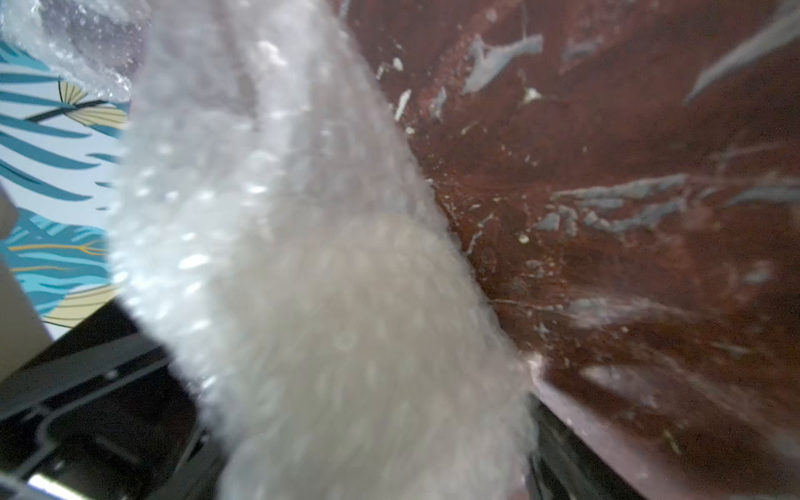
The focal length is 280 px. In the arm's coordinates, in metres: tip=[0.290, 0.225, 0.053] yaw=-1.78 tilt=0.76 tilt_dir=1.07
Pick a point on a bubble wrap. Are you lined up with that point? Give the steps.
Bubble wrap: at (84, 37)
Where the gripper would land if it went straight down: (459, 348)
Offset right in the picture ≈ -0.340 m
Offset up in the picture ≈ 0.175 m
Picture right, in the arm's axes = (cos(yaw), sin(yaw)) = (cos(-1.78), sin(-1.78)) = (-0.208, -0.978)
Picture up, in the arm's axes = (-sin(yaw), cos(yaw)) = (0.978, -0.208)
Move = offset right × picture right + offset up × picture up = -0.340 × (-0.208, -0.978) + 0.175 × (0.978, -0.208) = (0.242, 0.296) m
Target = tip + move = (0.290, 0.225) + (0.242, 0.296) = (0.532, 0.521) m
Length of the move = √(0.242² + 0.296²) = 0.382 m
Lined up (within 0.02 m)? 0.382 ≥ 0.02, so no
